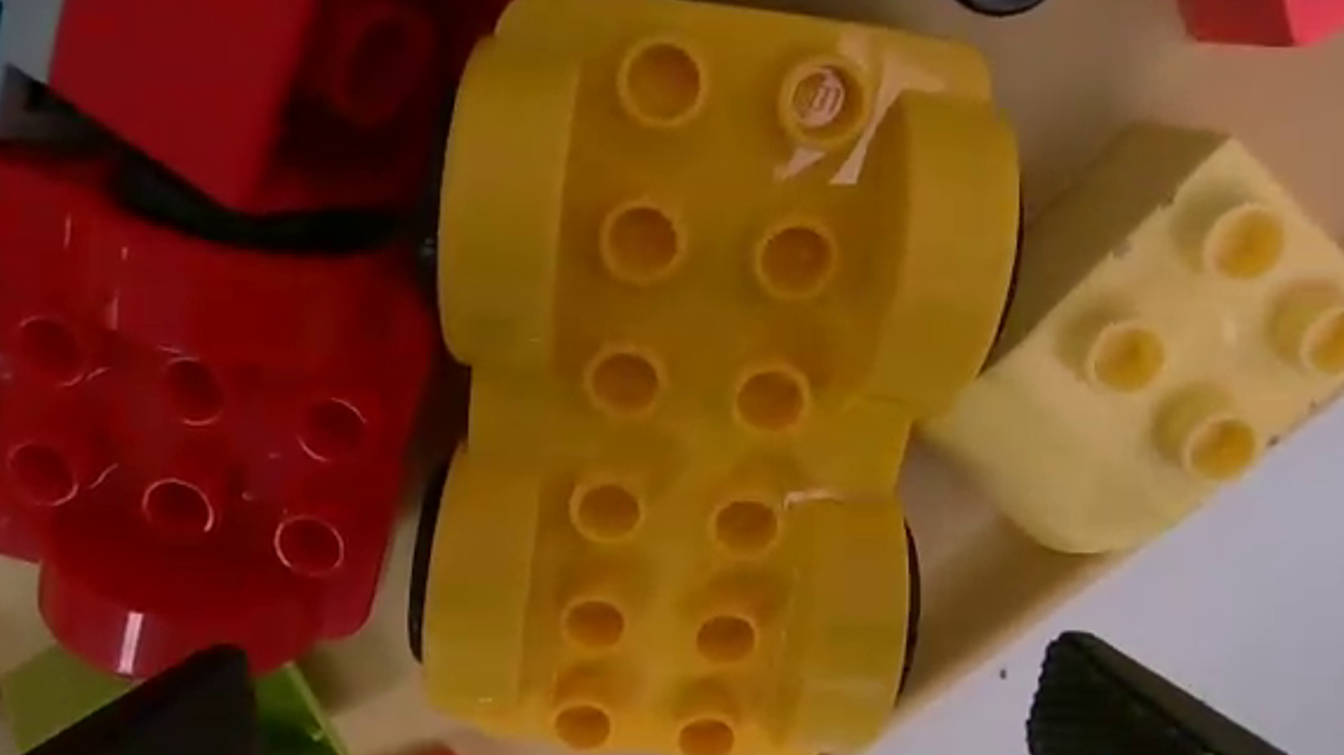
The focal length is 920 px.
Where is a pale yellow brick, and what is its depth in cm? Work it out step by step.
Position in the image: (1189, 337)
Edges: (993, 499), (1295, 205)
Apparent size = √((1295 − 993)² + (499 − 205)²) = 421 px
Real size ≈ 4.7 cm
Distance = focal length × real size ÷ apparent size = 920 × 4.7 ÷ 421 = 10.3 cm
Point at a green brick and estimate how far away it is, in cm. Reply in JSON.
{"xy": [288, 751], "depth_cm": 13.8}
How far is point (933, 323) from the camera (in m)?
0.090
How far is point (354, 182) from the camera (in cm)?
9.8
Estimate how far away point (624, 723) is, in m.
0.118
